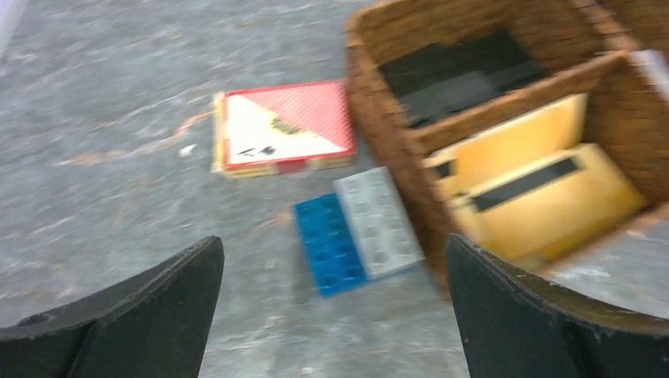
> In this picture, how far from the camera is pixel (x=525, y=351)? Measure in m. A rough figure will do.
0.08 meters
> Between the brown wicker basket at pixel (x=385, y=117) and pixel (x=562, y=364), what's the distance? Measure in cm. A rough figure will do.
18 centimeters
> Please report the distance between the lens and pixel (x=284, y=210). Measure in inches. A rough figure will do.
11 inches
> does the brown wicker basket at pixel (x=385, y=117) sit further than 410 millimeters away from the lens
no
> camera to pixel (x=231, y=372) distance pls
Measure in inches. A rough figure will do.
9 inches
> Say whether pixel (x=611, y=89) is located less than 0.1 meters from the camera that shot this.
no
